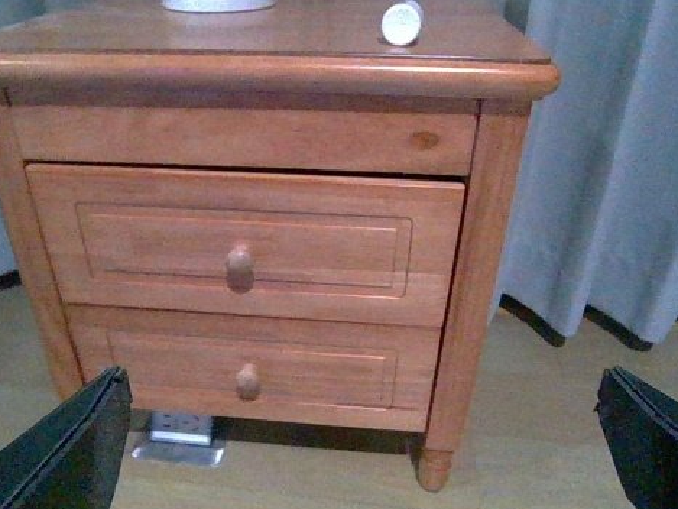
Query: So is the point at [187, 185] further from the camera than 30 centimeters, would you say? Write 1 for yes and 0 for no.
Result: 1
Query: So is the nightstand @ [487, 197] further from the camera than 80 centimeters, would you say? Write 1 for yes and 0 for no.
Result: 0
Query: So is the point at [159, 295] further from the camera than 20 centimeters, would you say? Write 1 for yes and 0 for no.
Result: 1
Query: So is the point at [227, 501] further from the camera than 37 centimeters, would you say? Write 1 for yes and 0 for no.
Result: 1
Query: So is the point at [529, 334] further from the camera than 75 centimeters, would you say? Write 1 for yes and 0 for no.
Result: 1
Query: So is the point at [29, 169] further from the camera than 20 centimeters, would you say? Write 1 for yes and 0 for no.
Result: 1
